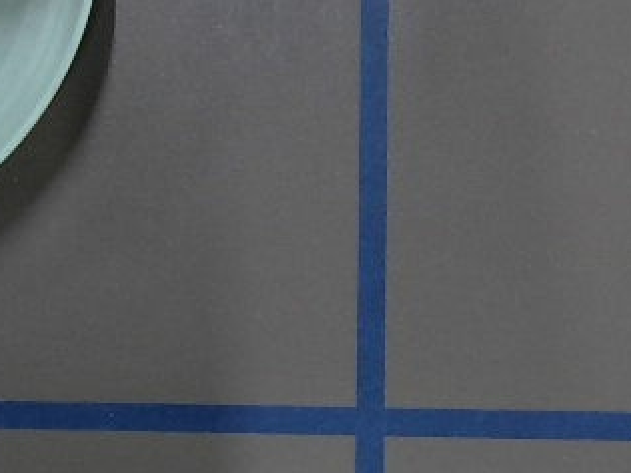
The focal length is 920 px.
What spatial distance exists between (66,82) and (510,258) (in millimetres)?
175

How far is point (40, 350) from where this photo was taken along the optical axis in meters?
0.331

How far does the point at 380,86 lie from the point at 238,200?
0.067 meters

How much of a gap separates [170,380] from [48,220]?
7.4cm

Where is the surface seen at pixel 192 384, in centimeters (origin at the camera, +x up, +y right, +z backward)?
(-5.4, -4.5, -33.3)

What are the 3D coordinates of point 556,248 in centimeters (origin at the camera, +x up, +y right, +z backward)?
(-0.4, 8.6, -34.0)

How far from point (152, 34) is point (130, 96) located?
0.97 inches

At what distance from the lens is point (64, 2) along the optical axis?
0.323m

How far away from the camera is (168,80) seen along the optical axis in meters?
0.338

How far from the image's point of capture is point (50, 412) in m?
0.330

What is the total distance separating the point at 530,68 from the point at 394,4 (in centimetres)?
5.4

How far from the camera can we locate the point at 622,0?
34.5 cm

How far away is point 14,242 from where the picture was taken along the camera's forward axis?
1.092 feet

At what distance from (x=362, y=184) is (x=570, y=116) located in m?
0.078

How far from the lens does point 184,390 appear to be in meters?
0.332

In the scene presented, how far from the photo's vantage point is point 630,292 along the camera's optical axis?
0.340m

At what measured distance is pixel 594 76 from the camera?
13.52 inches

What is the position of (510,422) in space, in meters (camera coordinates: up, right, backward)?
(-0.066, 0.069, -0.336)
